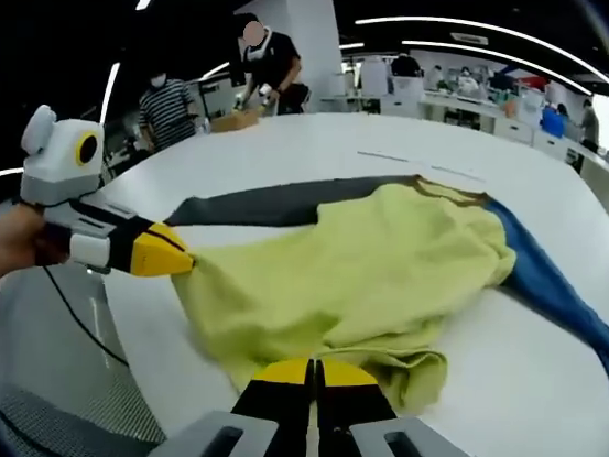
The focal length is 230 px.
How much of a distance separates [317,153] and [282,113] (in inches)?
43.30

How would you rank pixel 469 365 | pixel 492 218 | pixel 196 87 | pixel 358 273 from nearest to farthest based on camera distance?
pixel 469 365 < pixel 358 273 < pixel 492 218 < pixel 196 87

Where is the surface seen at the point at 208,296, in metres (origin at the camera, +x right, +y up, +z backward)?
(-0.072, -0.050, -0.160)

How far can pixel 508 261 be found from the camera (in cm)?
16.8

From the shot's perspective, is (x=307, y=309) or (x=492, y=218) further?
(x=492, y=218)

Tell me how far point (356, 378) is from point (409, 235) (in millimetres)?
190

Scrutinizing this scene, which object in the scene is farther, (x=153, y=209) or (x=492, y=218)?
(x=153, y=209)

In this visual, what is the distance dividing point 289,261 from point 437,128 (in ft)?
2.73

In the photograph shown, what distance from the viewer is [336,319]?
16.8 centimetres

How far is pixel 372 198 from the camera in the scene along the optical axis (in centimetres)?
32.3

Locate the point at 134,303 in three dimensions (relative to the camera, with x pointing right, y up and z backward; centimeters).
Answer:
(-22.0, -9.0, -23.2)

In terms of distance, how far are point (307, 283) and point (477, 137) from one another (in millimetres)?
858

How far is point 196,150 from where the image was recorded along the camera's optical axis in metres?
0.97

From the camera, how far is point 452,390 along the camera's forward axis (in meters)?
0.11

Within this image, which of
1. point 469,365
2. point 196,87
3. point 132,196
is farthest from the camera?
point 196,87

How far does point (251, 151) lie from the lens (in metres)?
0.69

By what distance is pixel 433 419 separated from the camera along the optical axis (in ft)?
0.32

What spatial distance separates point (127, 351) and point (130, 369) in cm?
2.6

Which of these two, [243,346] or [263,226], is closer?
[243,346]

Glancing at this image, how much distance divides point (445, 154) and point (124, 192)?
42.90 inches

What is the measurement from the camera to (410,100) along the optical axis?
1.88 m

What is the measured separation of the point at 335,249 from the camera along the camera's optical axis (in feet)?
0.79

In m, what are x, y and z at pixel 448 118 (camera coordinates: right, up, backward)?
(2.829, 2.285, -3.647)
